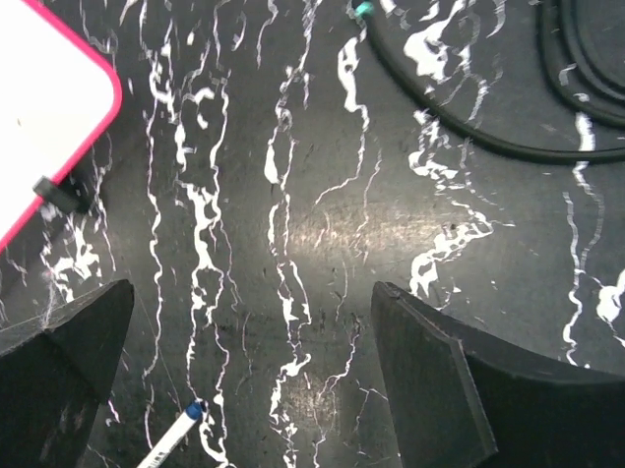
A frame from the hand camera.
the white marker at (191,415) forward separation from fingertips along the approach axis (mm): 14
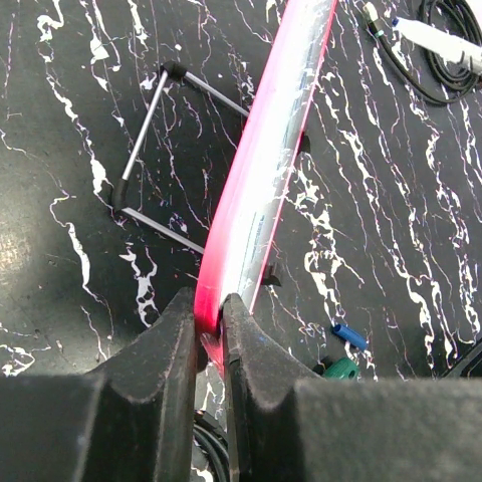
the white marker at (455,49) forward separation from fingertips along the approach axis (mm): 117
